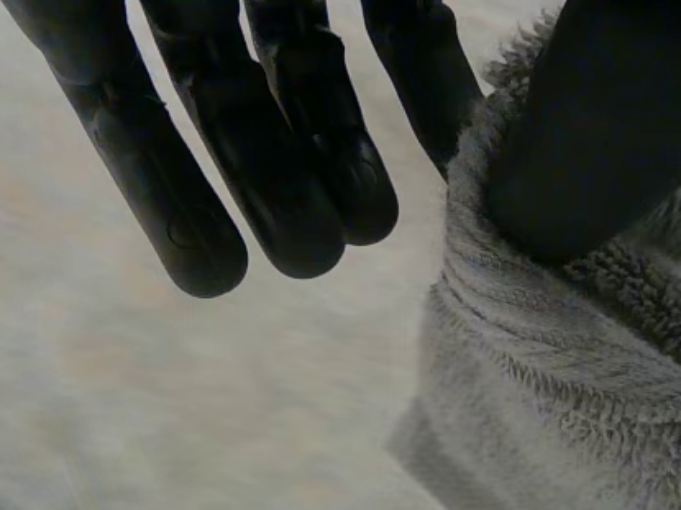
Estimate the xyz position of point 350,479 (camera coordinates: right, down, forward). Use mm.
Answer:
(11, 253, 713)

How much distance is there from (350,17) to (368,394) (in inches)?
16.84

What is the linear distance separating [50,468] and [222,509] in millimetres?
183

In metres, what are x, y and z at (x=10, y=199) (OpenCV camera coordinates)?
(-0.339, -0.057, 0.685)

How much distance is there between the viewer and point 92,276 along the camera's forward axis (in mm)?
691

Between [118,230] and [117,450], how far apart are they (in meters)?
0.23

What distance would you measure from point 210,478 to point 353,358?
20.1 cm

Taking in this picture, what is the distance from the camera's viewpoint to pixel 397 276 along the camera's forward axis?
0.73m

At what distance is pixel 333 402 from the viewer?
0.71 m

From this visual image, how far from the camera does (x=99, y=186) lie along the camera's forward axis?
0.70 metres

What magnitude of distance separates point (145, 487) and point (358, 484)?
230 mm

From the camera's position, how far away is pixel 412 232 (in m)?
0.74

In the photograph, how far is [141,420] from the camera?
689mm

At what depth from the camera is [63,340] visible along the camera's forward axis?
684mm

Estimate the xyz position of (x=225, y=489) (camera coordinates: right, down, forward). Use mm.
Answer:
(-124, 255, 695)

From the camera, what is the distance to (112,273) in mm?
693

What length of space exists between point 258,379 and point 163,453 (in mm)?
126

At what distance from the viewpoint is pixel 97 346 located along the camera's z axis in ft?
2.26
